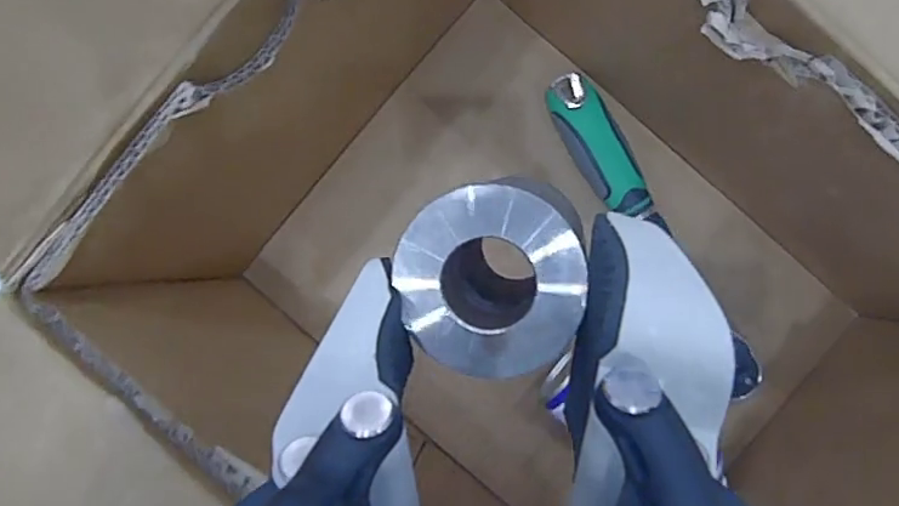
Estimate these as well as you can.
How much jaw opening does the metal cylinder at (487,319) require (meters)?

approx. 0.035 meters

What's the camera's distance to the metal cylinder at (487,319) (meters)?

approx. 0.113 meters

